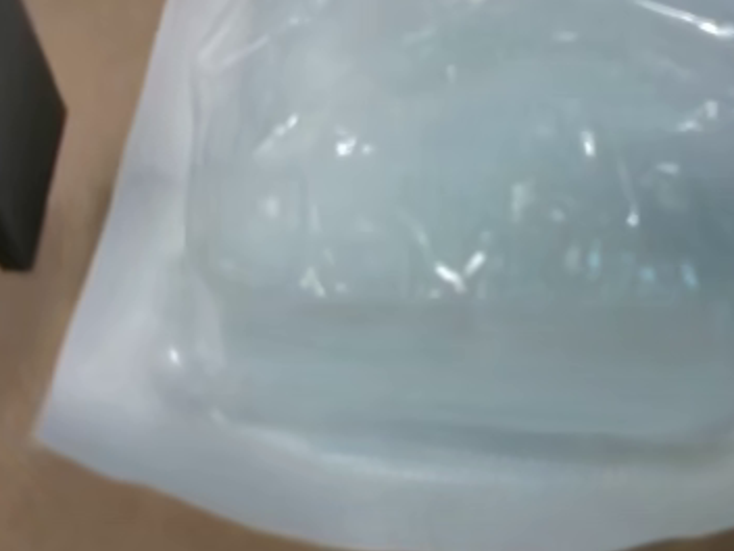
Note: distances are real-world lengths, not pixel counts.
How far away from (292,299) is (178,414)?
2.1 cm

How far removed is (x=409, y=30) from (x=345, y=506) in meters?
0.042

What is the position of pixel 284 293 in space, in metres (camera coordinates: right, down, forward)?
(-0.007, 0.001, 0.103)

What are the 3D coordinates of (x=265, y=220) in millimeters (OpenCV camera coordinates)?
(-8, -4, 103)

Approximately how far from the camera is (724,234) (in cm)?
9.9

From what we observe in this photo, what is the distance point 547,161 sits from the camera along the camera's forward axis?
0.100 meters

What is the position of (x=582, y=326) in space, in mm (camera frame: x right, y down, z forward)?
(17, 4, 100)

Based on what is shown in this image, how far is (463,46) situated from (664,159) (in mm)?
19

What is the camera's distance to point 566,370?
0.105 meters

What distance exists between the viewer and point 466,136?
10.2 centimetres

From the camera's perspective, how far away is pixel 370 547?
11.4cm

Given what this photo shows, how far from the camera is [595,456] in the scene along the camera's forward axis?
11.3 centimetres

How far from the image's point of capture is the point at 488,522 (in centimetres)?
11.3

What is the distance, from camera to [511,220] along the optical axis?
0.100 m

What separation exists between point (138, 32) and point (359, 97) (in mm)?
43

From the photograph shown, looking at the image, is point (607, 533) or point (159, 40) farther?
point (159, 40)

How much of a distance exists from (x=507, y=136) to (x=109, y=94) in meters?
0.052

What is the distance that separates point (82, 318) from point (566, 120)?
5.0 centimetres

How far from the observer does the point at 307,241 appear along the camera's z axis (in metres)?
0.102

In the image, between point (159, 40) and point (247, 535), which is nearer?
point (247, 535)

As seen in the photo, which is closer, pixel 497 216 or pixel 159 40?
pixel 497 216
